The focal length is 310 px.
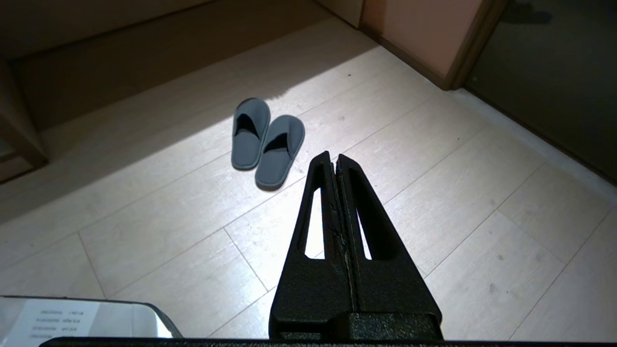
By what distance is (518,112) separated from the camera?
40.22 inches

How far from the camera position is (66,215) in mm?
768

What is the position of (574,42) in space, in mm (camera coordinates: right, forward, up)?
(697, 818, 349)

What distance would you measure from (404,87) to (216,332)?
96.0 cm

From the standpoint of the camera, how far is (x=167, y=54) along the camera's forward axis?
3.758 feet

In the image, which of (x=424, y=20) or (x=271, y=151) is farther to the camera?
(x=424, y=20)

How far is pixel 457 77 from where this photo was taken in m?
1.079

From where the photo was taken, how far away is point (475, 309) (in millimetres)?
693

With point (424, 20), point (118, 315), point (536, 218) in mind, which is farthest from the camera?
point (424, 20)

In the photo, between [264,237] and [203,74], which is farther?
[203,74]

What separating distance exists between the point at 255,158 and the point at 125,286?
0.441 m

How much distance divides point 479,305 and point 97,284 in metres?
0.854

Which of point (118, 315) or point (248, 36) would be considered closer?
point (118, 315)

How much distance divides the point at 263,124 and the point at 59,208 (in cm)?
57.5

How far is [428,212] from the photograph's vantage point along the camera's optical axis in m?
0.832

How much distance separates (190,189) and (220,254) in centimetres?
20.7

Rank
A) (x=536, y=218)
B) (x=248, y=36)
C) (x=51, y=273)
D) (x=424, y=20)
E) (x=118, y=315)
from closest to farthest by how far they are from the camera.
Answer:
(x=118, y=315), (x=51, y=273), (x=536, y=218), (x=424, y=20), (x=248, y=36)

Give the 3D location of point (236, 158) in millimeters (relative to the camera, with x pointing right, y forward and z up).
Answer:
(-211, 889, 45)

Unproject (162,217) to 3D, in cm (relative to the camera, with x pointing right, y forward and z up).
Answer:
(-37.3, 78.1, -10.7)

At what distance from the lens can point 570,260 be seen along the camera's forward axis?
771 millimetres

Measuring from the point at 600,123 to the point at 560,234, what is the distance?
1.122 feet

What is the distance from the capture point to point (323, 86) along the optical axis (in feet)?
3.603

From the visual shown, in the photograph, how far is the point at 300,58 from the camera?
3.870ft
